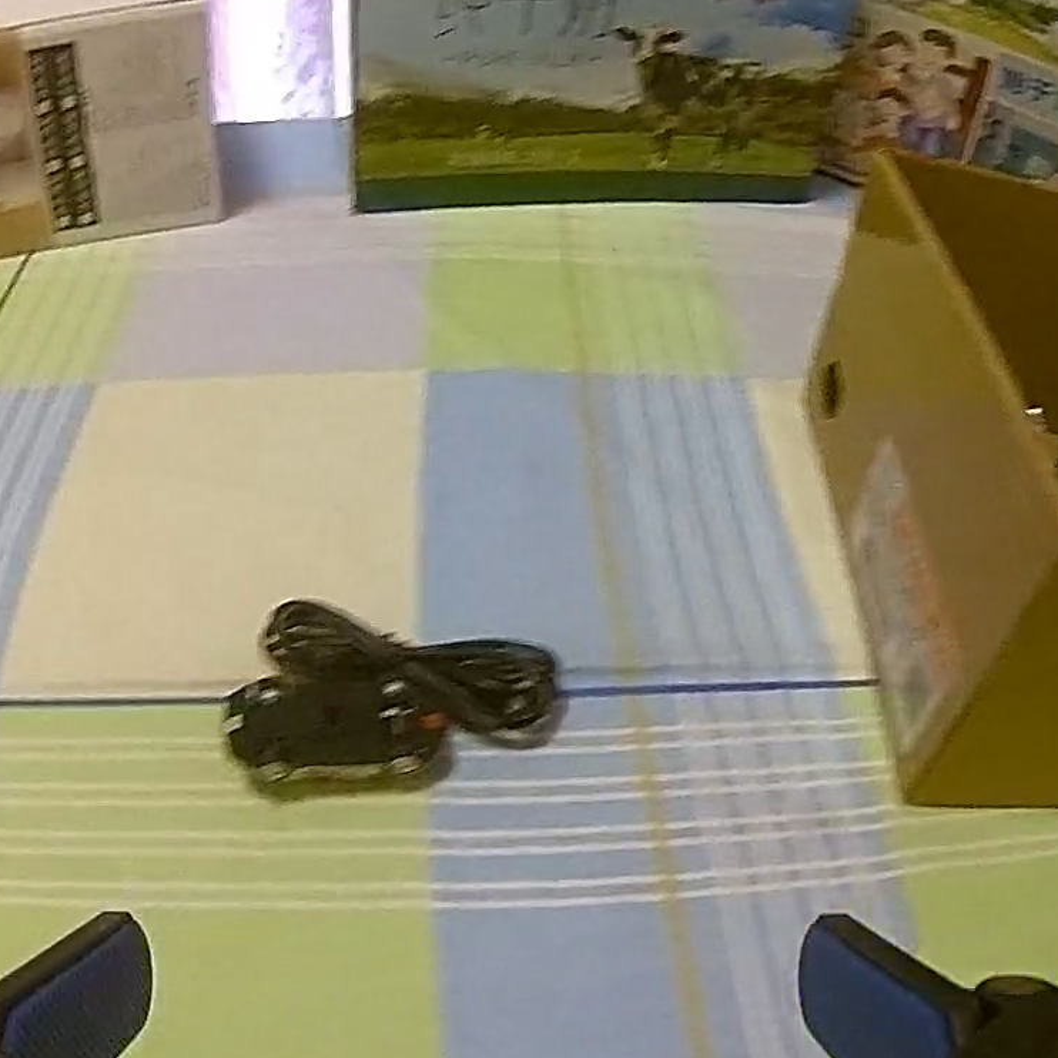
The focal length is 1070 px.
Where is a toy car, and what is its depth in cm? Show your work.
Position in the image: (281, 729)
Endpoints: (224, 730), (447, 730)
Apparent size = 447 - 224 = 223 px
Real size ≈ 6.8 cm
Depth = focal length · real size / apparent size = 1070 · 6.8 / 223 = 32.6 cm
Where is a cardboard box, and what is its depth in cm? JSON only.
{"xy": [1050, 658], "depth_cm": 26.6}
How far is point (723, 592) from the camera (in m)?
0.387
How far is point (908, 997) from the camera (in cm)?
10.6
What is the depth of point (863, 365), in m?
0.381
